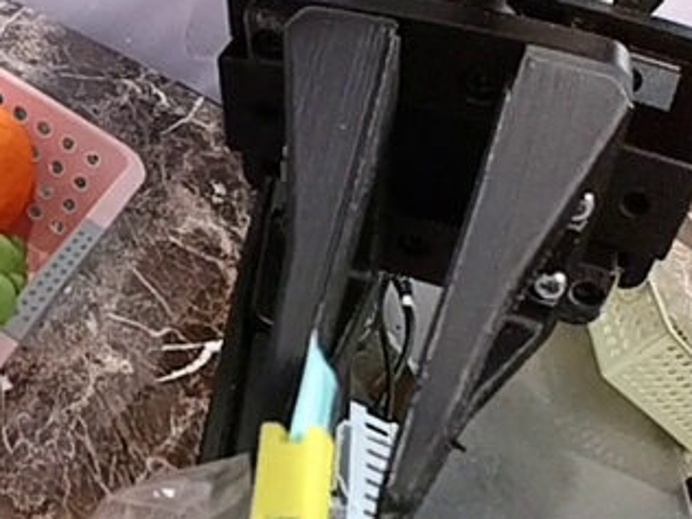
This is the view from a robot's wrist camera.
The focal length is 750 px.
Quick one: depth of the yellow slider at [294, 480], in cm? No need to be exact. 9
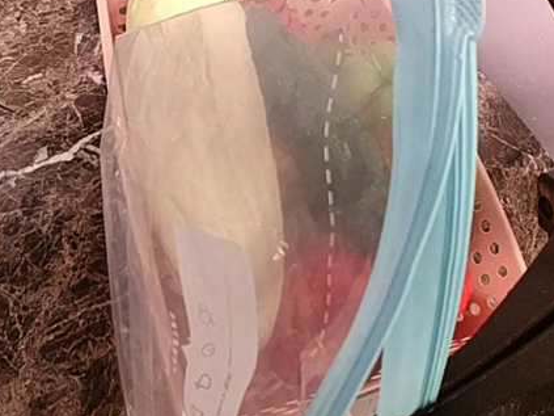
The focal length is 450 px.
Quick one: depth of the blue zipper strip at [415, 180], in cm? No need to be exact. 7
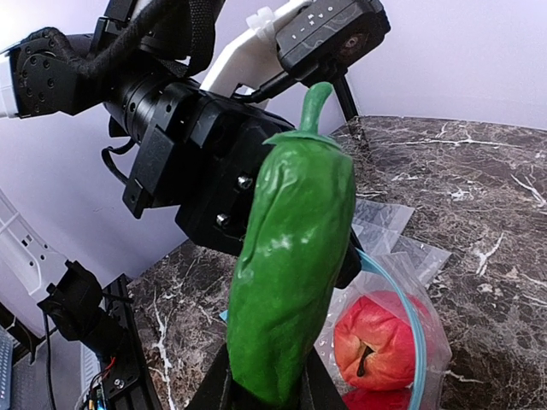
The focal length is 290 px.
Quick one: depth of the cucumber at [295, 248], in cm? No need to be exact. 6
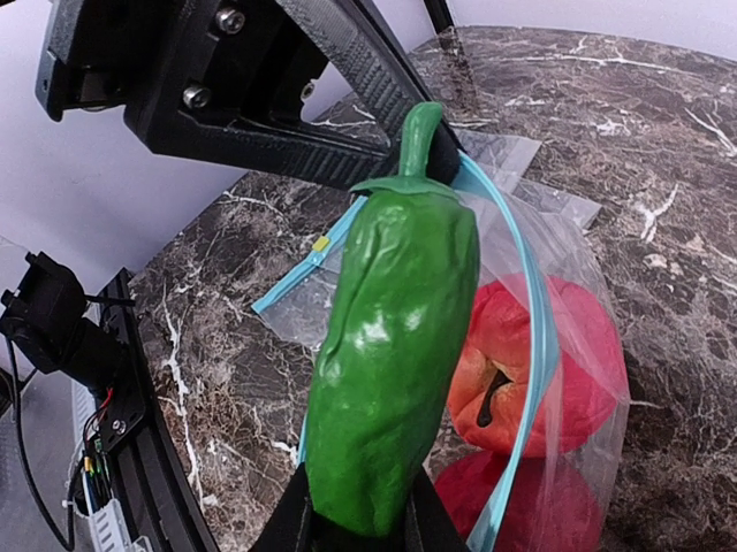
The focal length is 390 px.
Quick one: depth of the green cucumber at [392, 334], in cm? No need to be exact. 6
